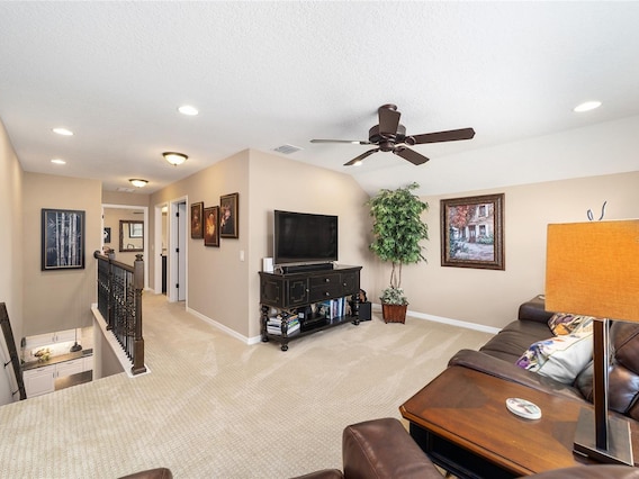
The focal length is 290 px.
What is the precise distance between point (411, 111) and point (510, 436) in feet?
7.96

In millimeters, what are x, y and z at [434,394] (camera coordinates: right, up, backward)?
(503, -675, -1286)

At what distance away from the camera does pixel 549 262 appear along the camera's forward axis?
100 centimetres

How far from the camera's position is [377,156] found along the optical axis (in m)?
4.06

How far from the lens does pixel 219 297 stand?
4197 mm

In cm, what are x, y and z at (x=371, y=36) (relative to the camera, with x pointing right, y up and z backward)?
(30, 116, -167)

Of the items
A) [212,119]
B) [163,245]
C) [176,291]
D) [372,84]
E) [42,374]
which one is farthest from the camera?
[163,245]

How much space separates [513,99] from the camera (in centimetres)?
242

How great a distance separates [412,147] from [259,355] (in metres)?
3.09

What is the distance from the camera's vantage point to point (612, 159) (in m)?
3.22

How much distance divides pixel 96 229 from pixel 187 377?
4.14 m

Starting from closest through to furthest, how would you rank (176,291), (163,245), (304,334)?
(304,334)
(176,291)
(163,245)

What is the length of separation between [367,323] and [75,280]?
518 centimetres

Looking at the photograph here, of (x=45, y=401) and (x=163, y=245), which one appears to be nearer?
(x=45, y=401)

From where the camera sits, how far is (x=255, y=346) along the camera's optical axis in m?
3.54

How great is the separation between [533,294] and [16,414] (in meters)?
5.36

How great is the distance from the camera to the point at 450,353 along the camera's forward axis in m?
3.37

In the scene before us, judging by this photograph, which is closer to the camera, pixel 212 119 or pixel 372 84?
pixel 372 84

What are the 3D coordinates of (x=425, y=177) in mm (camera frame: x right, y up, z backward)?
(1605, 946, -4448)

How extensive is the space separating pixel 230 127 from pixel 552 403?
3141 millimetres

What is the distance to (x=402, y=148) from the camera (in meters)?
2.68

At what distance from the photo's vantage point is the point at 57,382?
4.56m

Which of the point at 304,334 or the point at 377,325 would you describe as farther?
the point at 377,325
